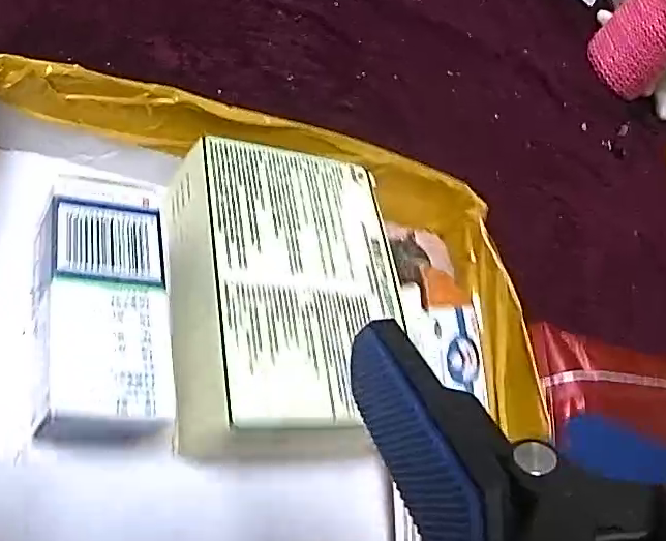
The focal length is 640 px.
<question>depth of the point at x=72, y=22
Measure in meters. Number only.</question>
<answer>0.251</answer>
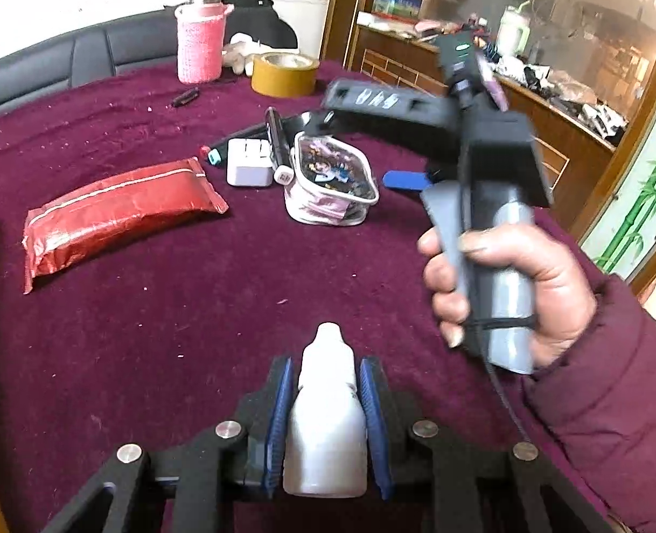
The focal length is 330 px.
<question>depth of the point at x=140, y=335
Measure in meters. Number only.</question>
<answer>0.162</answer>
